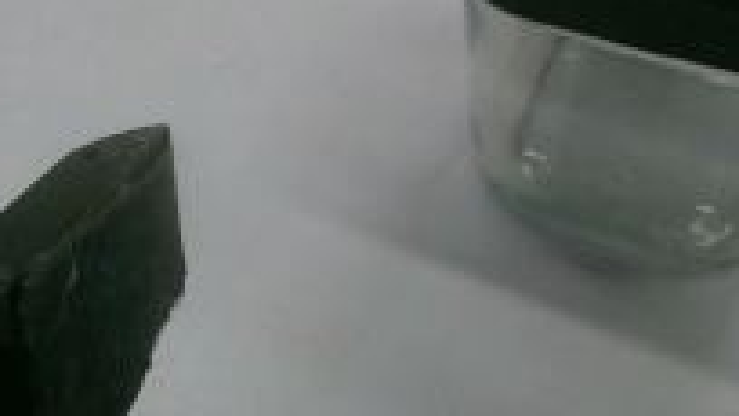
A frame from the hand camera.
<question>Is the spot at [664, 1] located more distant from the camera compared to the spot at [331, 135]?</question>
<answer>no</answer>
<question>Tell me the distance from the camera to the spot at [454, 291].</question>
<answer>The camera is 0.178 m from the spot at [454, 291].</answer>
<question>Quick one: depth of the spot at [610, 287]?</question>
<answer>That's 0.173 m.</answer>
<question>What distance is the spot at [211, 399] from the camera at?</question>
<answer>It's 0.175 m away.</answer>
